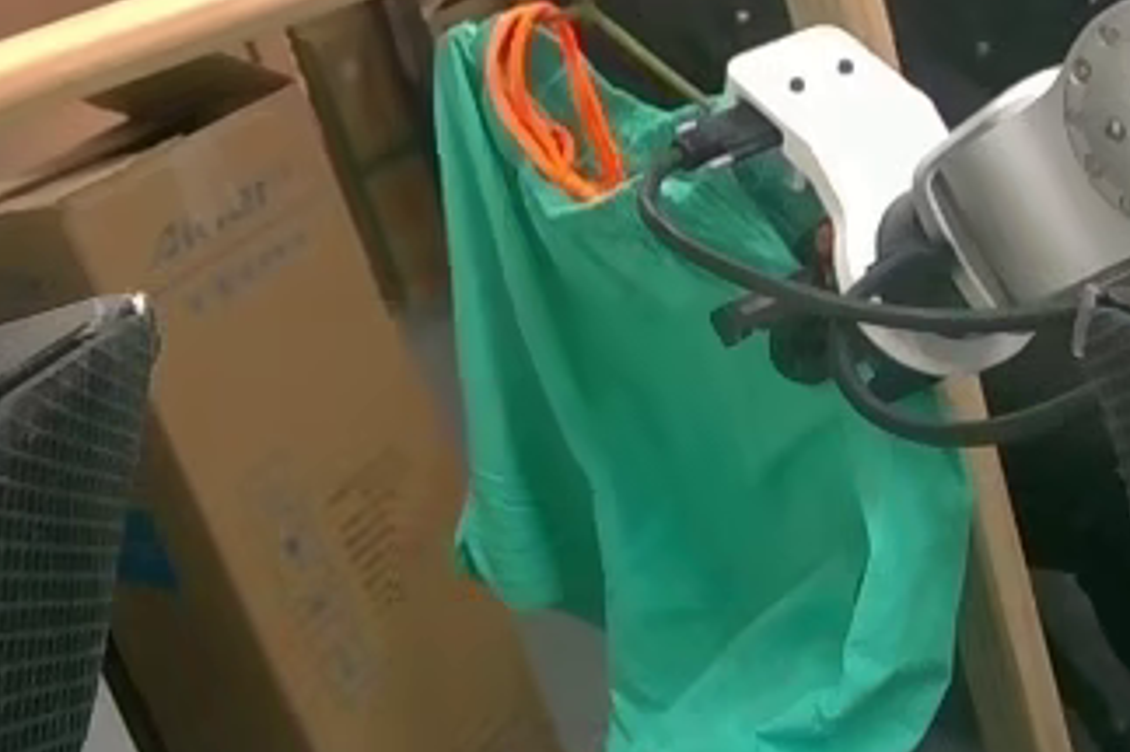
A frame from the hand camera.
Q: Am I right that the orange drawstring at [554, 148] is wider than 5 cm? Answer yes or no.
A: No
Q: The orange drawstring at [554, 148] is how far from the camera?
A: 52.1 cm
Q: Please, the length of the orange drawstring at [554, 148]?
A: 8.1 cm
